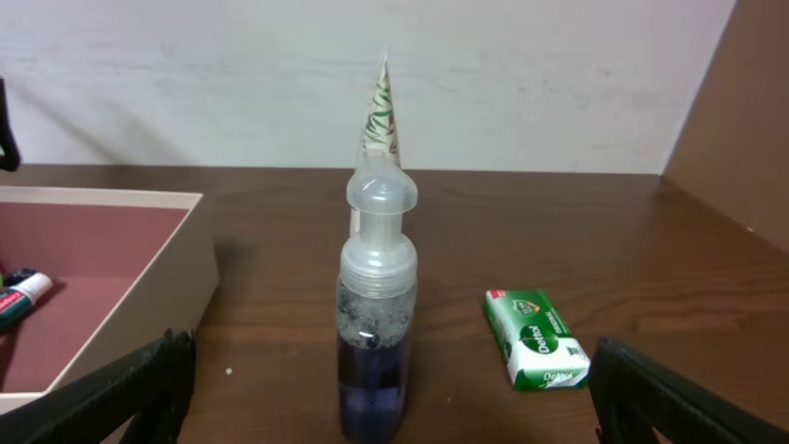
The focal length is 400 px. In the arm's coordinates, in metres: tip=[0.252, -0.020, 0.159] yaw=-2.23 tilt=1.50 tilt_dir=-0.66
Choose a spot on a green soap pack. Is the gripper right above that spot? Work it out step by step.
Green soap pack: at (546, 359)
Going straight down, the gripper lands: below the image
Error right in the image ≈ 0.112 m
Error up in the image ≈ 0.135 m
Image right, in the arm's axes = (cos(yaw), sin(yaw)) = (cos(-2.23), sin(-2.23)) = (-0.612, -0.790)
Image up, in the arm's axes = (-sin(yaw), cos(yaw)) = (0.790, -0.612)
Move = error right × image right + error up × image up = 0.112 × (-0.612, -0.790) + 0.135 × (0.790, -0.612) = (0.038, -0.171) m
Target = tip + move = (0.252, -0.020) + (0.038, -0.171) = (0.290, -0.191) m
Distance to move = √(0.038² + (-0.171)²) = 0.175 m
Lined up (within 0.02 m)? 0.175 ≥ 0.02, so no
